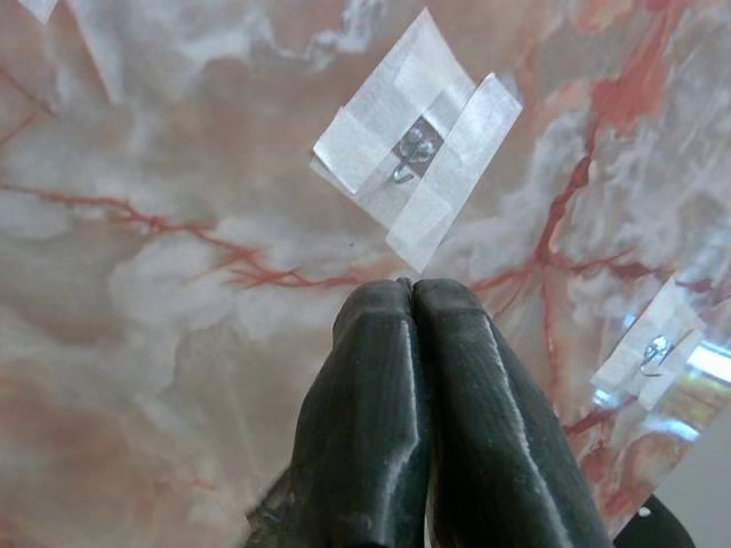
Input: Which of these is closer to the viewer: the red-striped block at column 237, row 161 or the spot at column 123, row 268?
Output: Not found
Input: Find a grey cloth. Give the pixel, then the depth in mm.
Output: Not in the image
